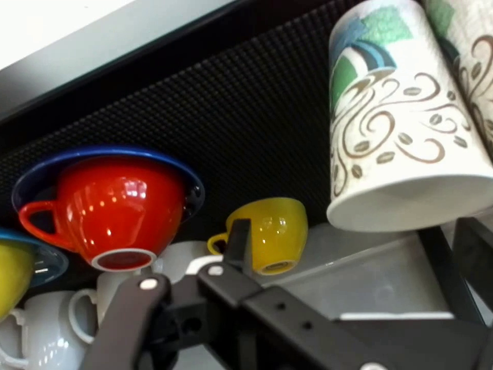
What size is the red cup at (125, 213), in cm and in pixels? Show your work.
True span ≈ 9.0 cm
Endpoints: (58, 178), (172, 238)
Span in the image = sqrt((172 - 58)^2 + (238 - 178)^2) = 129 px
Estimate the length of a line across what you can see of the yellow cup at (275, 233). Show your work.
True span ≈ 8.2 cm
Endpoints: (254, 201), (295, 264)
Span in the image = sqrt((295 - 254)^2 + (264 - 201)^2) = 75 px
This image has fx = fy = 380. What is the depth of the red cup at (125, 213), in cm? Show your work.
Distance from the camera = focal length * true span / span in the image = 380 * 9.0 / 129 = 26.5 cm
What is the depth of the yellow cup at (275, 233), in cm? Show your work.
Distance from the camera = focal length * true span / span in the image = 380 * 8.2 / 75 = 41.5 cm
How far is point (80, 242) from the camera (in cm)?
26.6
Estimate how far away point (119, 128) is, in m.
0.255
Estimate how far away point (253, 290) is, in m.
0.101
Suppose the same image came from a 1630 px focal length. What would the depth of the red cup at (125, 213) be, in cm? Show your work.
Distance from the camera = focal length * true span / span in the image = 1630 * 9.0 / 129 = 113.7 cm
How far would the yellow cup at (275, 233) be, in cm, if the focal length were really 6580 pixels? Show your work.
Distance from the camera = focal length * true span / span in the image = 6580 * 8.2 / 75 = 719.4 cm
